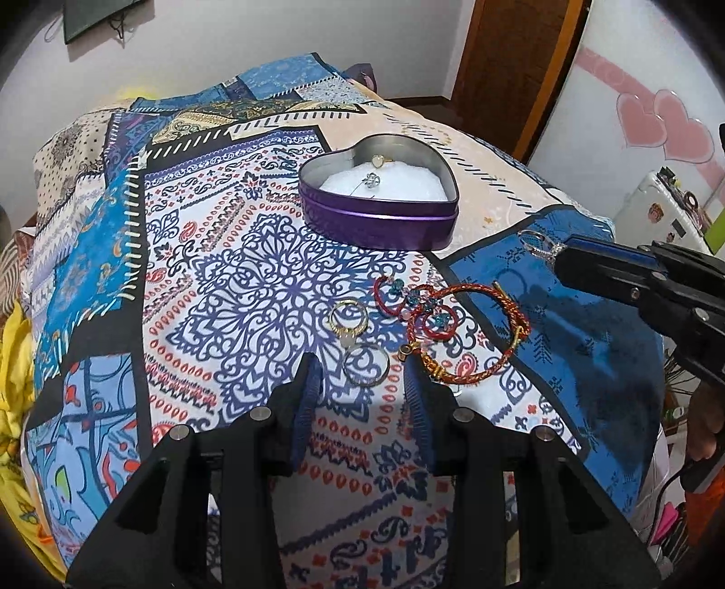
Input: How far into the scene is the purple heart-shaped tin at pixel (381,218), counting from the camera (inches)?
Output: 5.7
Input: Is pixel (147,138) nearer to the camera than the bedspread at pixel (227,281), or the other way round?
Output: bedspread at pixel (227,281)
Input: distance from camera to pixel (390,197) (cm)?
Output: 16.5
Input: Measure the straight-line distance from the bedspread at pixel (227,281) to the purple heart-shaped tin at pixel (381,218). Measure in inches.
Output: 3.6
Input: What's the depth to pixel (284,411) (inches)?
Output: 3.1
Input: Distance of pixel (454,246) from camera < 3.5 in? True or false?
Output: false
